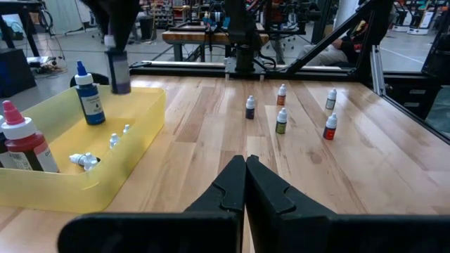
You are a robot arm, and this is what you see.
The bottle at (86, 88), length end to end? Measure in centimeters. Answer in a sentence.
The estimate for the length of the bottle at (86, 88) is 12.1 centimeters.

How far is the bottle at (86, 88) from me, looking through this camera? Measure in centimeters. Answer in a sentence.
In this image, the depth of the bottle at (86, 88) is roughly 41.4 centimeters.

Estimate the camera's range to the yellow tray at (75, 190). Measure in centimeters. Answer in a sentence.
Looking through the camera, the yellow tray at (75, 190) is about 24.4 centimeters away.

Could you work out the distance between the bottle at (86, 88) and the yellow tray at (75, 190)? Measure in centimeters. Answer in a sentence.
The vector from the bottle at (86, 88) to the yellow tray at (75, 190) has a length of 23.9 centimeters.

